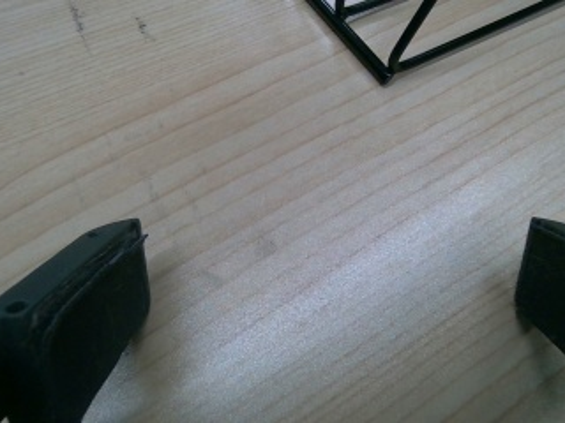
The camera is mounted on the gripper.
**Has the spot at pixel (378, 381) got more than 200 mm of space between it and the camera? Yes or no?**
No.

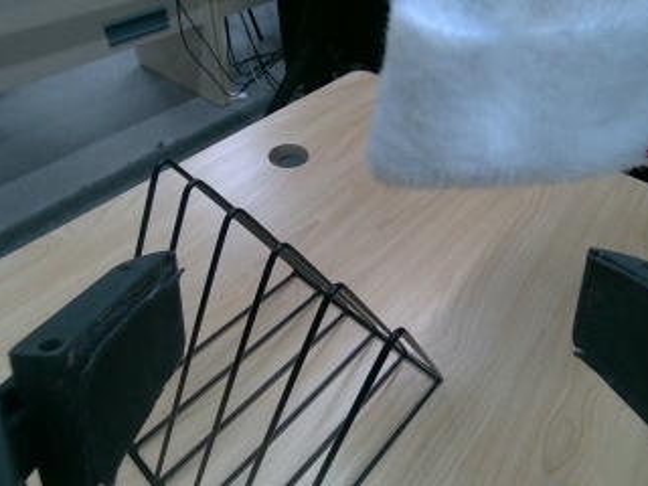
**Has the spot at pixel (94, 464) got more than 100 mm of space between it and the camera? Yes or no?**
No.

